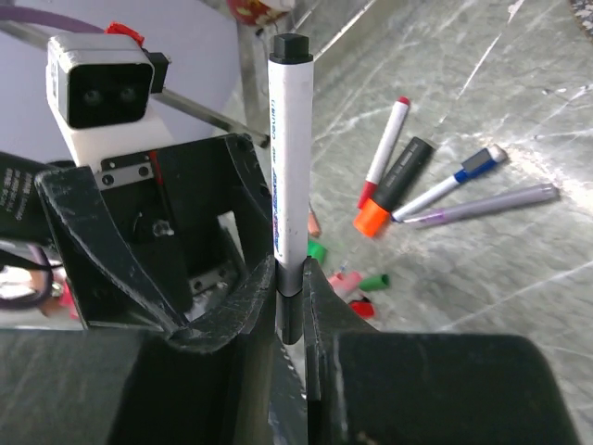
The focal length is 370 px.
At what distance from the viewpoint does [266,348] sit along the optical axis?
0.105 m

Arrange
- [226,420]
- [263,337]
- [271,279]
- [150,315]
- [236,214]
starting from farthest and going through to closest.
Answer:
[236,214] > [150,315] > [271,279] > [263,337] > [226,420]

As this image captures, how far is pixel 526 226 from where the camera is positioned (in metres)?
0.263

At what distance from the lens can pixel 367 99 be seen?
16.69 inches

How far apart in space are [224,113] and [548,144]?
2.045 ft

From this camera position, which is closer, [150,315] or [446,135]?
[150,315]

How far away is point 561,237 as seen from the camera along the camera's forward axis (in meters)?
0.244

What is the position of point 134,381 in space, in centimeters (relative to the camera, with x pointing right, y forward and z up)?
(-1.6, 3.4, -1.5)

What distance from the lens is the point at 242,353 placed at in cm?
6.8

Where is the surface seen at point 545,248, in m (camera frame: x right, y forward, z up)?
(0.168, 0.251, -0.020)

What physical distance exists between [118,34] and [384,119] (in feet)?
0.922

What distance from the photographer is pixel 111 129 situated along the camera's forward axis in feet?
0.652

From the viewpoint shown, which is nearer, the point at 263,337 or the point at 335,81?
the point at 263,337

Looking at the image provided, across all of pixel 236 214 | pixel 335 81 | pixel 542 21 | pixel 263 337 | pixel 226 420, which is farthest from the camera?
pixel 335 81

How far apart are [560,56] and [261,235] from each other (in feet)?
0.852

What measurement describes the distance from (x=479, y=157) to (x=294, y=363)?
29.7 cm

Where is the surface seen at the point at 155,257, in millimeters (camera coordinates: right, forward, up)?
(-80, 197, -20)

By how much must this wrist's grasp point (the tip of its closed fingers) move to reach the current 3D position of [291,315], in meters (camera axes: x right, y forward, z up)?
(0.000, 0.003, -0.021)

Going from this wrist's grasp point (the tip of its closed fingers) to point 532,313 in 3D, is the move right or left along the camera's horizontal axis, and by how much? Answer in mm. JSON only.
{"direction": "right", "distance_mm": 163}

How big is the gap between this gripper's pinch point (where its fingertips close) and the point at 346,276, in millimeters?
244

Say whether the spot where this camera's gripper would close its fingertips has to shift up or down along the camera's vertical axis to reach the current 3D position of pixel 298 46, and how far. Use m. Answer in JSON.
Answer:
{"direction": "up", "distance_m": 0.064}

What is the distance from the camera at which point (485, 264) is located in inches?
11.04

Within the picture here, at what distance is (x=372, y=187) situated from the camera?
1.246 ft

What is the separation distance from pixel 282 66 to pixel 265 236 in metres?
0.134

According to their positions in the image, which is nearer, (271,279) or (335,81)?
(271,279)

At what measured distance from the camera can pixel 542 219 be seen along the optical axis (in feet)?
0.840
